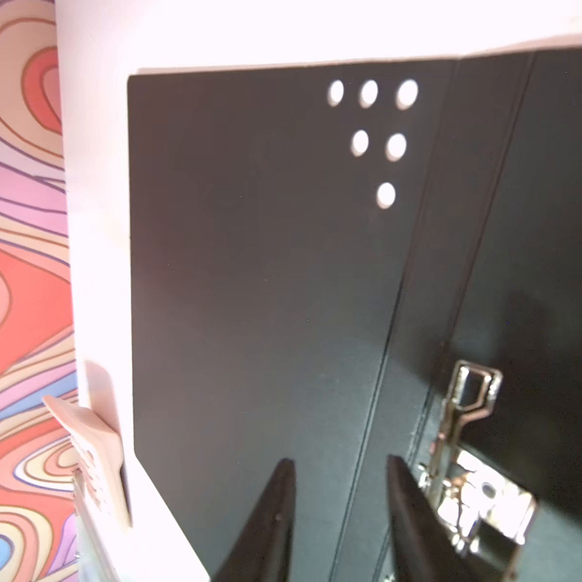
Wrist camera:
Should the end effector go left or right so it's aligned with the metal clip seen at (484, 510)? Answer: Right, that's it.
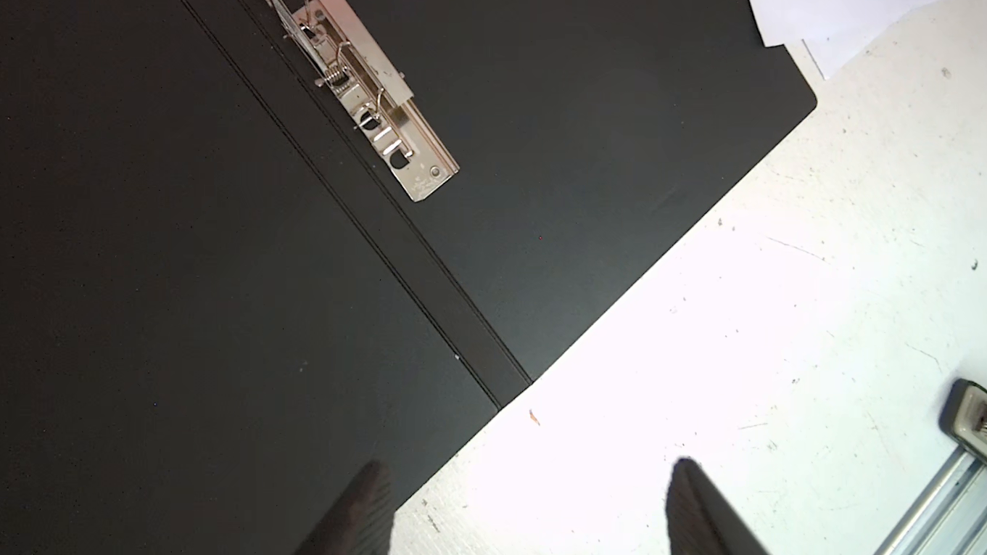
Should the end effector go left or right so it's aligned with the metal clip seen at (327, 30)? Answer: Left, that's it.
